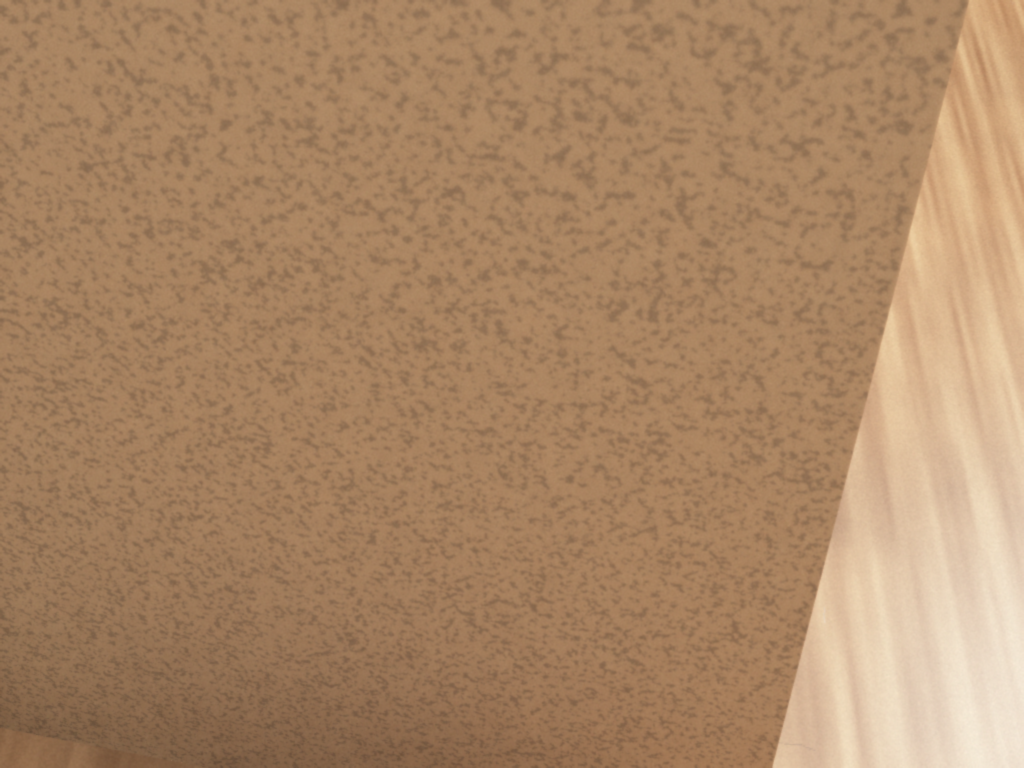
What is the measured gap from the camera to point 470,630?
259 millimetres

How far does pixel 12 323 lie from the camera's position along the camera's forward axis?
220mm

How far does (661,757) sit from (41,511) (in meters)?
0.122

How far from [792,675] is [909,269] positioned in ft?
0.675

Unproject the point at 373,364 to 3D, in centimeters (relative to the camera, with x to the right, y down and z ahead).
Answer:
(-2.0, -0.3, 21.0)

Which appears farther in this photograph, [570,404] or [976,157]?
[976,157]

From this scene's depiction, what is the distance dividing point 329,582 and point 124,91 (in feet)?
0.343

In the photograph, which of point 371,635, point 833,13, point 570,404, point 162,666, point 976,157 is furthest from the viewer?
point 976,157

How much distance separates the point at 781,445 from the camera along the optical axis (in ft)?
0.671

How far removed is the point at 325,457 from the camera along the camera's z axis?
0.229 metres

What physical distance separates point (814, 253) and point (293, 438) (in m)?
0.089

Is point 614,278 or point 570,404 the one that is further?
point 570,404

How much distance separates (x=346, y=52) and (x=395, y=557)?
0.102m

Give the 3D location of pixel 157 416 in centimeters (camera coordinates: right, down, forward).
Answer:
(-5.5, 0.5, 23.0)

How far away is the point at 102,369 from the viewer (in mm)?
224

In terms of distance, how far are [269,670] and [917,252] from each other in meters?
0.238

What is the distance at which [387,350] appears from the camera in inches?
8.14

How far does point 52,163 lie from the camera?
7.58 inches

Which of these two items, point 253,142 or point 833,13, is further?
point 253,142

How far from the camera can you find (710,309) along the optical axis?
188 mm

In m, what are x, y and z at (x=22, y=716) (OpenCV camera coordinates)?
(-0.108, 0.073, 0.325)

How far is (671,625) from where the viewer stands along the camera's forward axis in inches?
9.62

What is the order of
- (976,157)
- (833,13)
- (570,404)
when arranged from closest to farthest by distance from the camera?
(833,13)
(570,404)
(976,157)
